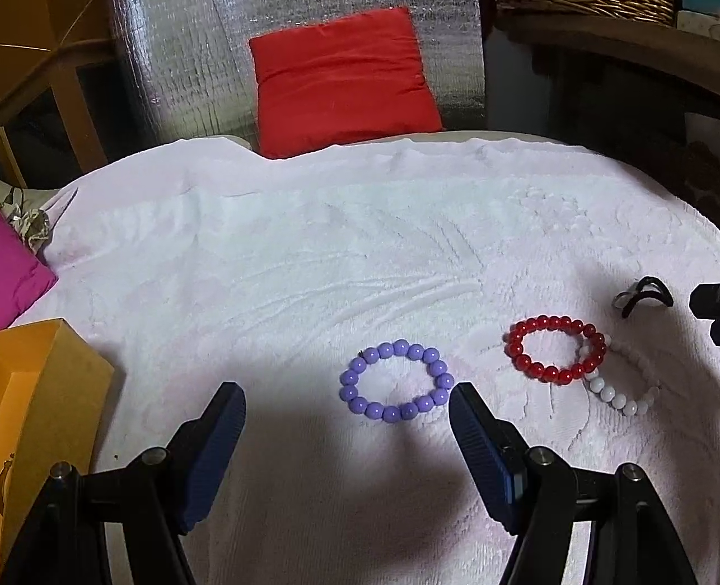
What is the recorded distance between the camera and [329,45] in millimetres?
659

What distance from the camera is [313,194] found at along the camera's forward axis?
0.401 metres

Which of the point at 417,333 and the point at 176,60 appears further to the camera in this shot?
the point at 176,60

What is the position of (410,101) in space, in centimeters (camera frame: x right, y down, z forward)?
(11.4, -41.5, 65.9)

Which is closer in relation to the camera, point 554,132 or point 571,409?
point 571,409

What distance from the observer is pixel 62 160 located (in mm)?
644

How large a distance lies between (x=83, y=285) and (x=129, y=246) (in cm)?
9.4

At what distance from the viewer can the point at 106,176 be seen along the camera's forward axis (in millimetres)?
518

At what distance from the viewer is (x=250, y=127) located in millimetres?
869

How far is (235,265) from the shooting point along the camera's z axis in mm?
307

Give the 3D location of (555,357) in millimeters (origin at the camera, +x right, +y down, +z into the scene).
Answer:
(123, 40, 187)

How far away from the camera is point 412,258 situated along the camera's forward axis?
276mm

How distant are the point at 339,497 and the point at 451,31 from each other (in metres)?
0.989

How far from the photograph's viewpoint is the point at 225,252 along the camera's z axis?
0.330 m

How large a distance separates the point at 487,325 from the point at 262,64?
32.41 inches

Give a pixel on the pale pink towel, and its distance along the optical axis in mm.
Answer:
(289, 261), 299 mm

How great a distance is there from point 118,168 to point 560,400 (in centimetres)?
76.6

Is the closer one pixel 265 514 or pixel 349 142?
pixel 265 514
